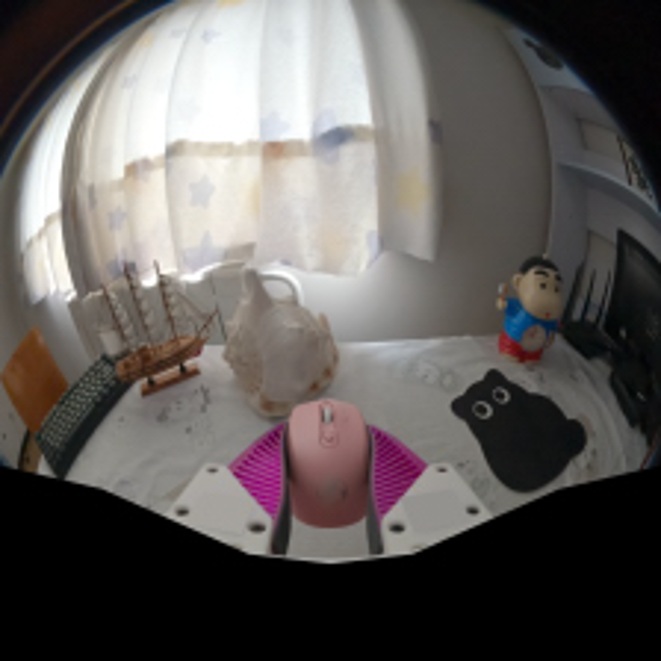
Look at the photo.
How much distance lies between the white table @ (178, 444) and the cartoon figurine @ (532, 305), point to point, in millimetres? ~643 millimetres.
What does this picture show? A gripper holds a pink computer mouse over a white-covered table with a model ship, a large seashell, a keyboard, a cartoon figurine and a black cat-shaped mat, near a curtained window.
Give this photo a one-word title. Desktop
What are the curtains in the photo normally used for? They are used to cover a window to block light and give privacy.
Tell me the depth offset from the white table @ (178, 444) to the surface at (429, 278). [millimetres] ~394 millimetres.
